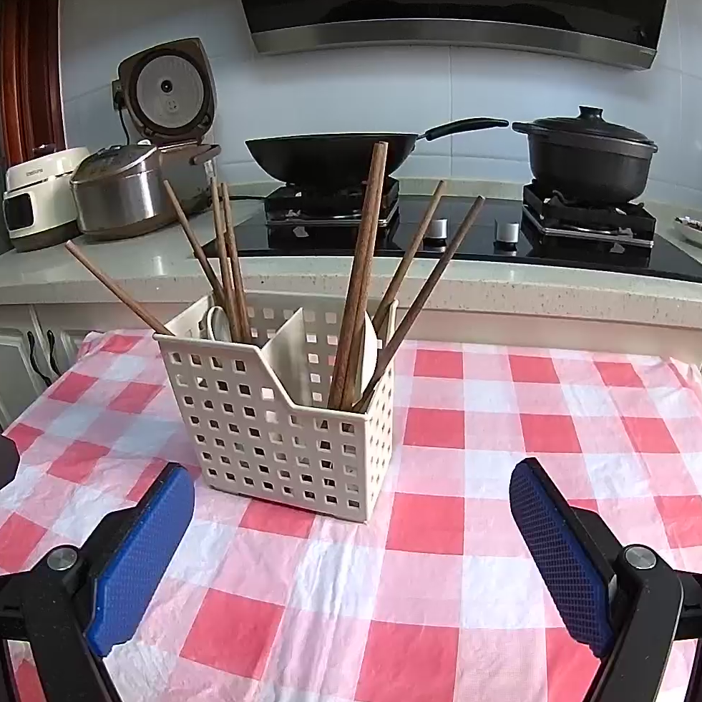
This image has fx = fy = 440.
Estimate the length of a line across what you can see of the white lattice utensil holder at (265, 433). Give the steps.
Real span ≈ 16.0 cm
Opposite edges: (267, 499), (280, 293)
Span in the image = √((280 - 267)² + (499 - 293)²) = 206 px
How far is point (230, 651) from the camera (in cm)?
22.2
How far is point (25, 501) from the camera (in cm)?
32.0
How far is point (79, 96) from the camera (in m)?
1.004
